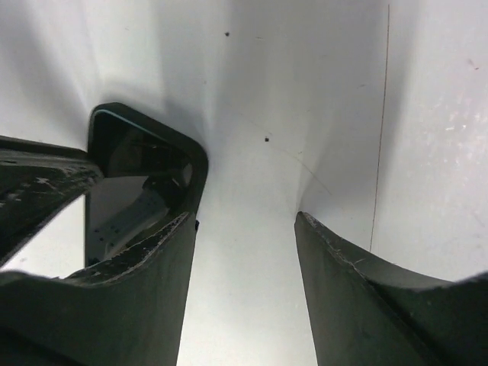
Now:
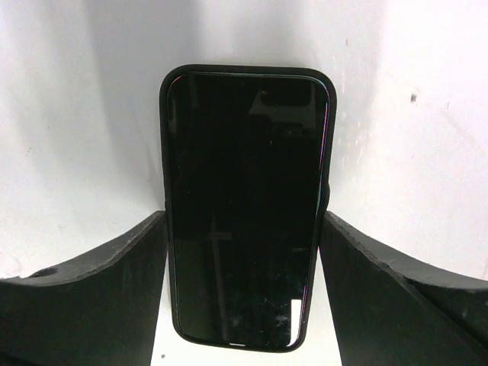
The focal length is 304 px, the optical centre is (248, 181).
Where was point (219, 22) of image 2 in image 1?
[119, 61]
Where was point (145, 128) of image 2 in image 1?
[83, 132]
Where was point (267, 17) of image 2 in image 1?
[149, 60]
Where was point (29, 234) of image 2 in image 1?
hidden
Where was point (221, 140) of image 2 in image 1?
[117, 153]
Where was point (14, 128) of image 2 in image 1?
[18, 118]
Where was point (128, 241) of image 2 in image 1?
on the gripper
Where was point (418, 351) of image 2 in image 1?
on the gripper
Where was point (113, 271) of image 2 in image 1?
on the gripper
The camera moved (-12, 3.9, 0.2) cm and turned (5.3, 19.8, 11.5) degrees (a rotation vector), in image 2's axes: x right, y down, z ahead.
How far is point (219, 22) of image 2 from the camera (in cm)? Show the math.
Match in image 1: (119, 61)
Lens distortion: small
With the camera's turn undone = (119, 61) rotated by (-5.3, -19.8, -11.5) degrees = (-52, 112)
Parallax in x = -52 - 219 = -271 px
Pixels from centre = -52 - 248 = -300 px
Depth = (focal length * move right - pixels from centre * move ahead) / parallax = (304 * (-12) - (-300) * 0.2) / (-271) = (-3648 - (-60)) / (-271) = -3588 / (-271) = 13.2 cm
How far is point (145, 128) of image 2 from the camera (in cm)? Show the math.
Match in image 1: (83, 132)
Lens distortion: small
With the camera's turn undone = (83, 132) rotated by (-5.3, -19.8, -11.5) degrees = (-97, 207)
Parallax in x = -97 - 145 = -242 px
Pixels from centre = -97 - 248 = -345 px
Depth = (focal length * move right - pixels from centre * move ahead) / parallax = (304 * (-12) - (-345) * 0.2) / (-242) = (-3648 - (-69)) / (-242) = -3579 / (-242) = 14.8 cm
